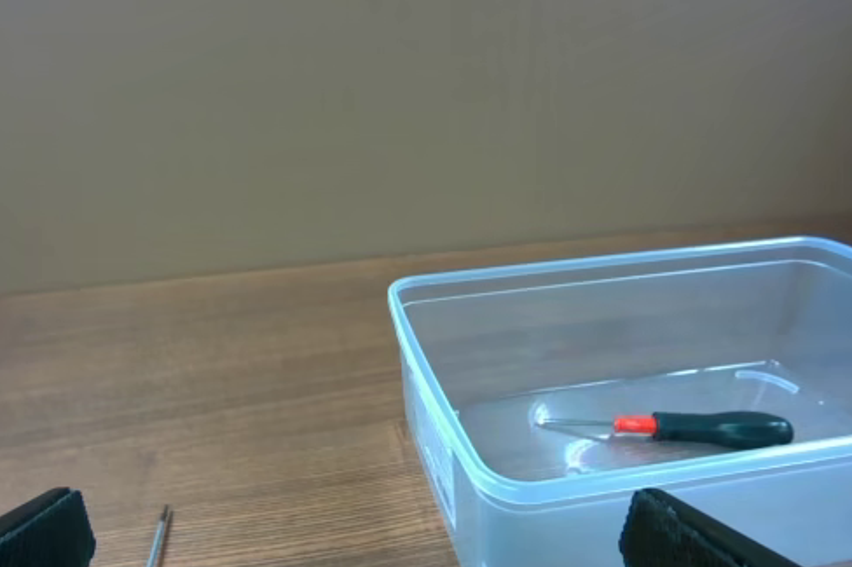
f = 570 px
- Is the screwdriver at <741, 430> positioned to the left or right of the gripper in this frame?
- right
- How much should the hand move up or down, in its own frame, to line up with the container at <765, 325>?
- down 10.7cm
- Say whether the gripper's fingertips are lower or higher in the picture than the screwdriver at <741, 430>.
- lower
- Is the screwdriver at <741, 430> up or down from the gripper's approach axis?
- down
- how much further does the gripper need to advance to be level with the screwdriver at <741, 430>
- approx. 20.3cm
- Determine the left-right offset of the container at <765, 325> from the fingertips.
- right 28.4cm
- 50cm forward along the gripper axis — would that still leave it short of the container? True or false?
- false
